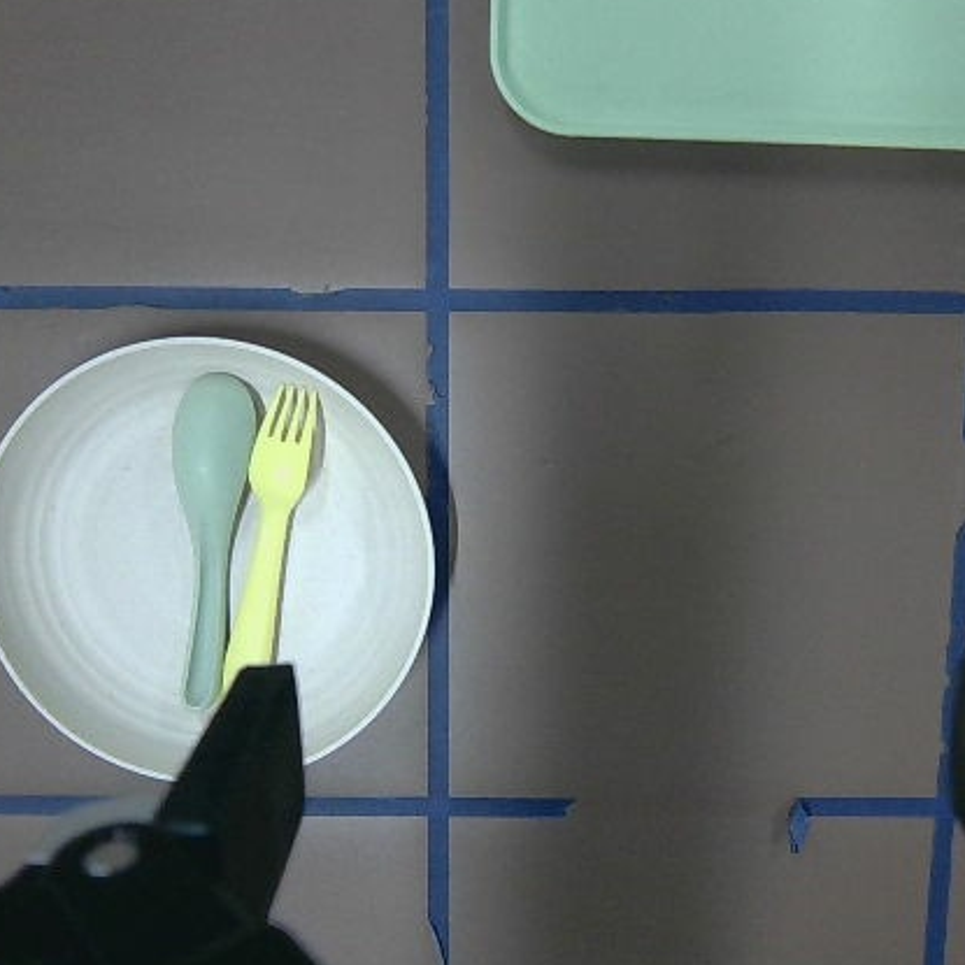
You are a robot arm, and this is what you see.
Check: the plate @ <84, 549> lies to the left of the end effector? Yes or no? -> Yes
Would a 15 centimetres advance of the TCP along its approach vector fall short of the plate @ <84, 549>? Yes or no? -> Yes
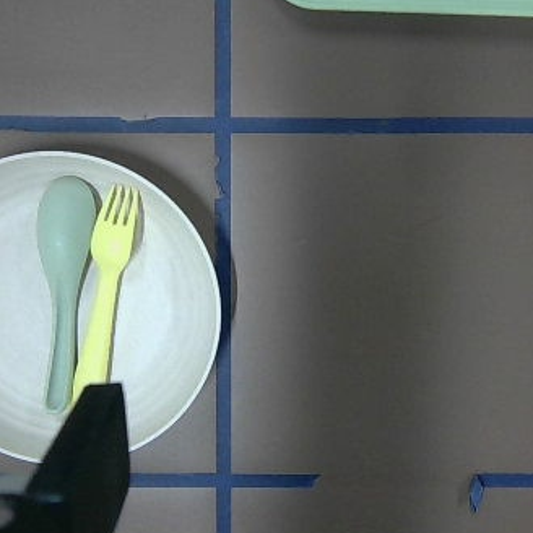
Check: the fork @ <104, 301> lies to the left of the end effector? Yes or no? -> Yes
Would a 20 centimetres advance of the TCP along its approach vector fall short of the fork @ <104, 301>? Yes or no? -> Yes
